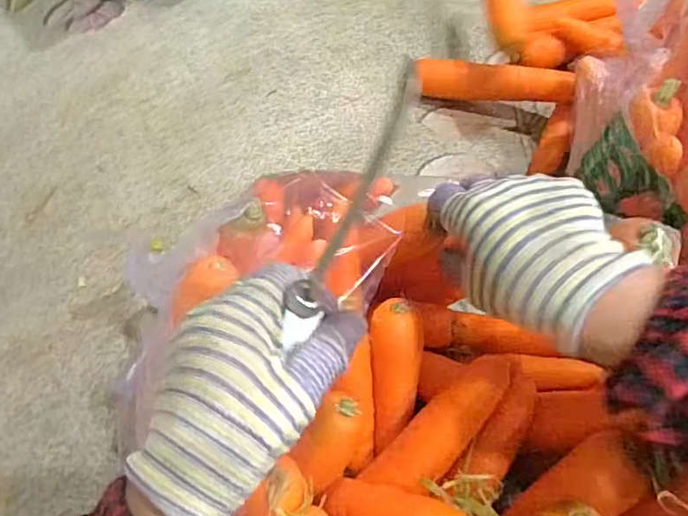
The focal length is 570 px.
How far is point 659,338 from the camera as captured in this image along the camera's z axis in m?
0.246

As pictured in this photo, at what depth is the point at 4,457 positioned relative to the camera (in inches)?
18.28

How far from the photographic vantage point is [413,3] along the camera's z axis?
66.2 centimetres

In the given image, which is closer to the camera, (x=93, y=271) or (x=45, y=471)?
(x=45, y=471)

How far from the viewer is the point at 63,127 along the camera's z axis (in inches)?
23.41

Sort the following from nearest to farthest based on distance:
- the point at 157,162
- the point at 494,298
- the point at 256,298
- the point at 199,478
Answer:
the point at 199,478 → the point at 256,298 → the point at 494,298 → the point at 157,162

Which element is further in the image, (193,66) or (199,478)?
(193,66)

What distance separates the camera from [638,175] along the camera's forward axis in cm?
40.8

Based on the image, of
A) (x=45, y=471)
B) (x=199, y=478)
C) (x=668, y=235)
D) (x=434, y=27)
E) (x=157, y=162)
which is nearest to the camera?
(x=199, y=478)

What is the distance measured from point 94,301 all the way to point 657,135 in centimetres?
47.8

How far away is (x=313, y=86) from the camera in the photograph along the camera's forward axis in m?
0.601

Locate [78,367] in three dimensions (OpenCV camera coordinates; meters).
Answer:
(-0.234, 0.095, 0.494)

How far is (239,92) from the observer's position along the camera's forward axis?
1.982 feet

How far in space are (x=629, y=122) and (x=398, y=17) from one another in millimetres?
337

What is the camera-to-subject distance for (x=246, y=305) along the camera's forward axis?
0.836 ft

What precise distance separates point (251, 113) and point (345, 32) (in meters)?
0.150

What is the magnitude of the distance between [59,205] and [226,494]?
428 mm

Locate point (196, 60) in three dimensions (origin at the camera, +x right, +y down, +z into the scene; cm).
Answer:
(-17.2, -22.9, 63.2)

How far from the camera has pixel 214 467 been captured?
0.234m

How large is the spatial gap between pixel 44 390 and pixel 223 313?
12.88 inches

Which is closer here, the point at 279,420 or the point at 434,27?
the point at 279,420

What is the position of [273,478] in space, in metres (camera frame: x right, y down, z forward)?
(-0.037, 0.113, 0.300)

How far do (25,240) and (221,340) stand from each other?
0.401m
